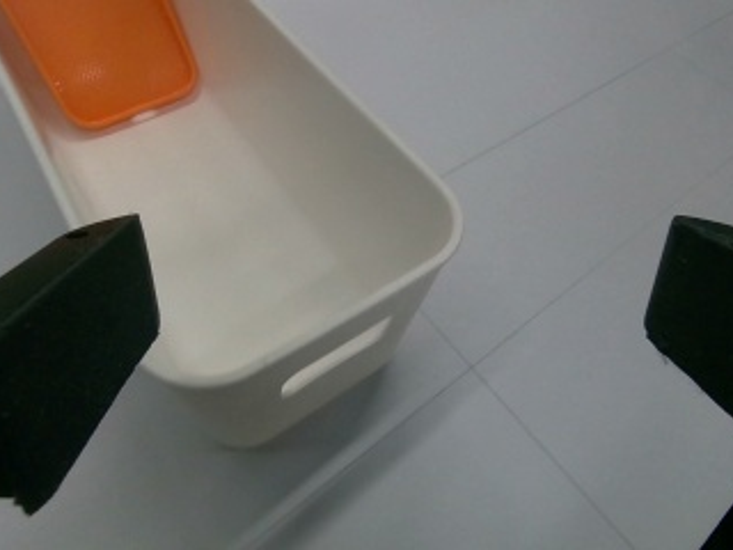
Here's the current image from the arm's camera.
- the spot at pixel (207, 280) z-depth (mm): 230
- proximity winner the spot at pixel (379, 42) vs the spot at pixel (24, 303): spot at pixel (24, 303)
- the spot at pixel (489, 393) camera distance (mm): 218
- the spot at pixel (553, 342) distance to camera (mm): 234
- the spot at pixel (566, 429) depth from viewpoint (mm): 213
- true distance the spot at pixel (553, 342) to the spot at pixel (207, 280) (mm): 164
